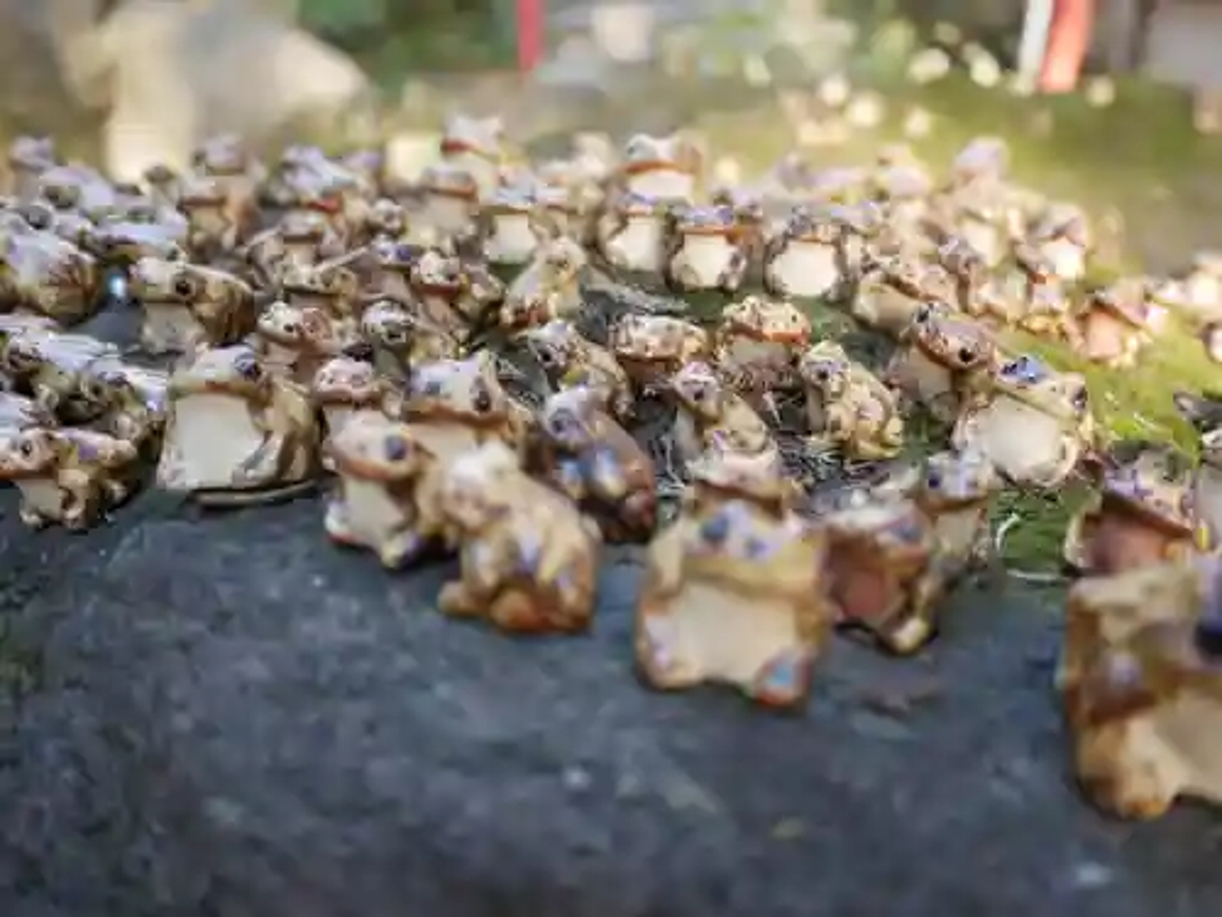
(1) Before I do anything, I need to know how wide the glazed frog figurine at (734, 588) is. Measure in inches.
Solution: 1.2 inches
